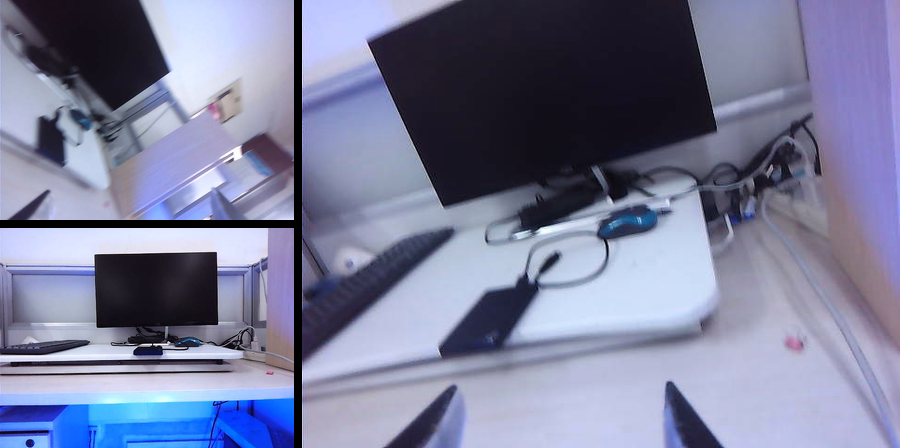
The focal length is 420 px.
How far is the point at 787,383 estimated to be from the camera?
1.233ft

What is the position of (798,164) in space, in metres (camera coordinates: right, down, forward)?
(0.308, -0.093, 0.684)

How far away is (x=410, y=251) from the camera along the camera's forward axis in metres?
0.85

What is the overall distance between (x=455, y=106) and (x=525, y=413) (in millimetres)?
545

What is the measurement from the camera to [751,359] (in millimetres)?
413

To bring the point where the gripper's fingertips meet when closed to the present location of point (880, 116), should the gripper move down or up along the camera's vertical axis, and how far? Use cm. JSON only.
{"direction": "up", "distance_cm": 11.3}

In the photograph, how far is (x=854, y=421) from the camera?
0.32m

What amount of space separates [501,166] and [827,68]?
562 mm

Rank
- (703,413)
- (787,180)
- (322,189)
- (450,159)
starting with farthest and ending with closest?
1. (322,189)
2. (450,159)
3. (787,180)
4. (703,413)

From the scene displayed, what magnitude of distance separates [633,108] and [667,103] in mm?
57

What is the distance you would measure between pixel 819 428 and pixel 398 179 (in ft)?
3.04

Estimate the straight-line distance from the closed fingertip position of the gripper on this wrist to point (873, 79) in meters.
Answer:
0.32

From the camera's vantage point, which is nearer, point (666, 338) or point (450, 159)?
point (666, 338)

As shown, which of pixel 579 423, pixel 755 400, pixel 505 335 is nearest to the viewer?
pixel 755 400

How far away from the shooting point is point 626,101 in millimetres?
704

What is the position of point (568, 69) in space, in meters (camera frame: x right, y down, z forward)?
(-0.063, -0.252, 0.699)

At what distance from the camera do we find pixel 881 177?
327 millimetres

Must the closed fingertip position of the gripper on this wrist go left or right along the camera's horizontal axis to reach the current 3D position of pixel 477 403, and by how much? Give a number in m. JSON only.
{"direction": "left", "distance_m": 0.136}

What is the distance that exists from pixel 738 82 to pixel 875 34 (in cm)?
53.1

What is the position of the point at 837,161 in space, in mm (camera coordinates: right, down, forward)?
(231, -62, 427)

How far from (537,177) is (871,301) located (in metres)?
0.56

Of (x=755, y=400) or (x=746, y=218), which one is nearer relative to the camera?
(x=755, y=400)

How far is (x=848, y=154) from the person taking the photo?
0.39 m

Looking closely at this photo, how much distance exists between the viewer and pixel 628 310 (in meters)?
0.45

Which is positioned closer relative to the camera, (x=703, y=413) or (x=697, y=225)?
(x=703, y=413)

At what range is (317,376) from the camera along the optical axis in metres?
0.55

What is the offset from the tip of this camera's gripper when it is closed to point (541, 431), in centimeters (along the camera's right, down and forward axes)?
(-5.4, 16.5, 31.7)
